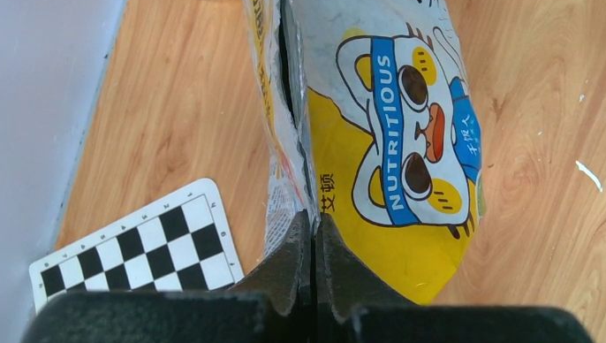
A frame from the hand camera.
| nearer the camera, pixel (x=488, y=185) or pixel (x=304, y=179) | pixel (x=304, y=179) |
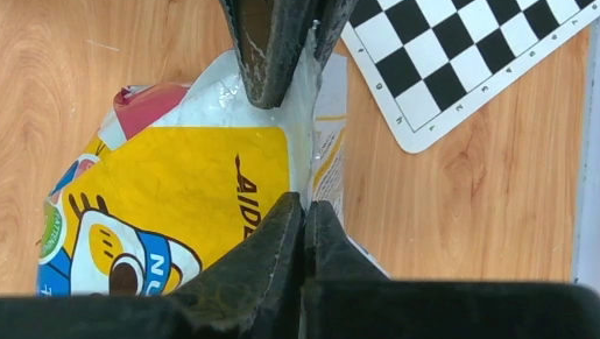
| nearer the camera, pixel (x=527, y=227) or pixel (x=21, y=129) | pixel (x=21, y=129) |
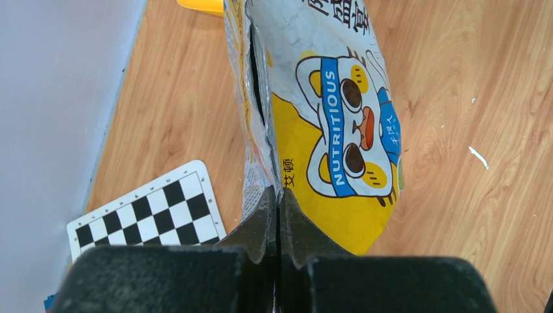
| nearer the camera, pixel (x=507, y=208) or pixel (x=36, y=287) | pixel (x=507, y=208) |
